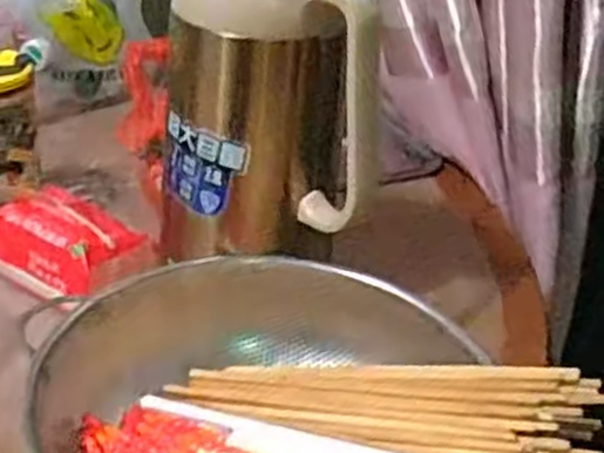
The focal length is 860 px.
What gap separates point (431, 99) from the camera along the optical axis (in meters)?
0.917

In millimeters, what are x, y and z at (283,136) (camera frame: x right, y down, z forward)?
(-13, -63, 600)

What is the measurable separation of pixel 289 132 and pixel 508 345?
256 millimetres

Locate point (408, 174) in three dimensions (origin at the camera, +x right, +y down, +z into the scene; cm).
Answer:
(12.0, -5.9, 96.9)

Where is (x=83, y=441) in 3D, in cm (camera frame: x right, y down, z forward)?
(-13.1, 12.9, 50.9)

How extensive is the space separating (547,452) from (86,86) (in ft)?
2.337

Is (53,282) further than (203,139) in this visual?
Yes

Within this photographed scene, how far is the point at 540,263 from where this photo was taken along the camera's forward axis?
2.594 feet

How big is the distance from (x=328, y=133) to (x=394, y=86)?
375mm

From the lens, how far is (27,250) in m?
0.668

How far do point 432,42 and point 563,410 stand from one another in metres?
0.494

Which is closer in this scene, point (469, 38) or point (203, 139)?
point (203, 139)

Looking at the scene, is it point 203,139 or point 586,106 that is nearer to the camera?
point 203,139

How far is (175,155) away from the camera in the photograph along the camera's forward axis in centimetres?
60.5

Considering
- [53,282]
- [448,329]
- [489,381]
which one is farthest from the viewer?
[53,282]

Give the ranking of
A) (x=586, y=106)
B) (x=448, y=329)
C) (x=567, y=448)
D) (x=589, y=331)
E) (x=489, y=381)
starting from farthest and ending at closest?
(x=589, y=331) > (x=586, y=106) > (x=448, y=329) > (x=489, y=381) > (x=567, y=448)

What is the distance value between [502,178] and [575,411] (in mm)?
440

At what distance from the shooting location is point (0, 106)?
69.4cm

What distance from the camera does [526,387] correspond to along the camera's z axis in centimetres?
48.5

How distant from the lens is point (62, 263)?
64.7 centimetres

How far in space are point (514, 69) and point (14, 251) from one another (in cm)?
45.5

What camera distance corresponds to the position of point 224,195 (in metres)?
0.589

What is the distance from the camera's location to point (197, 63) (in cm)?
57.8
